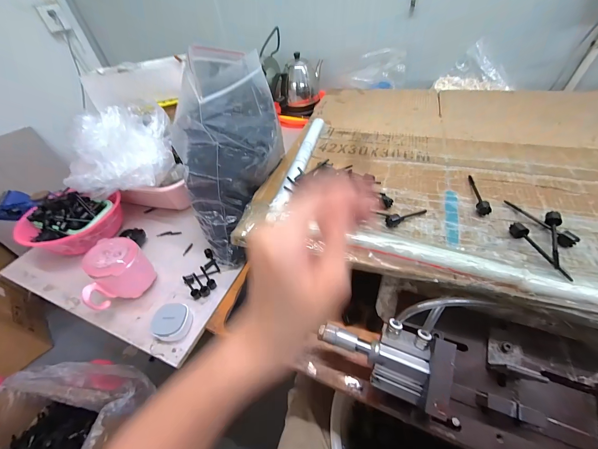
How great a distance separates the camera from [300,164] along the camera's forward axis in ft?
1.478

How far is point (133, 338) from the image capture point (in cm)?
41.6

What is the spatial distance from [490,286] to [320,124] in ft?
1.417

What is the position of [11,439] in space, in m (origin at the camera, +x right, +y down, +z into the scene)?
(-0.733, 0.547, 0.648)

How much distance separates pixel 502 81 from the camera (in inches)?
30.00

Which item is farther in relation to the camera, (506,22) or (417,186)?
(506,22)

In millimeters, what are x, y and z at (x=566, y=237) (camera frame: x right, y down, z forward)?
(312, 16, 296)

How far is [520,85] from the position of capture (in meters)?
0.780

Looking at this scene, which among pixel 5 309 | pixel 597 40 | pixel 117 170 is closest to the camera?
pixel 117 170

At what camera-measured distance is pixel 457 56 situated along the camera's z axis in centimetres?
80.0

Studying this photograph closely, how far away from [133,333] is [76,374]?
0.555 meters

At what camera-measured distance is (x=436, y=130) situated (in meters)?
0.527

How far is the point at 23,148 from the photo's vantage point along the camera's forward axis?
1286 millimetres

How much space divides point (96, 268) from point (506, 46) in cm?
112.4

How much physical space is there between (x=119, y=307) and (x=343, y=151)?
0.501 meters

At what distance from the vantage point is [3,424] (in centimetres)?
63.2

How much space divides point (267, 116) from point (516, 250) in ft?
1.286

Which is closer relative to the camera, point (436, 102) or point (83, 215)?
point (83, 215)

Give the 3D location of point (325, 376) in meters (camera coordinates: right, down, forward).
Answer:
(0.037, 0.210, 0.351)

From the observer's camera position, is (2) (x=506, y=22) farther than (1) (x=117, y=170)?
Yes

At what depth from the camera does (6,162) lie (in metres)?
1.252

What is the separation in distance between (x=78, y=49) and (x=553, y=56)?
1.895 meters

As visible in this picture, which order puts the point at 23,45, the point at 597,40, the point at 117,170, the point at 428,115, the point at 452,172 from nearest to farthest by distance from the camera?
1. the point at 452,172
2. the point at 117,170
3. the point at 428,115
4. the point at 597,40
5. the point at 23,45
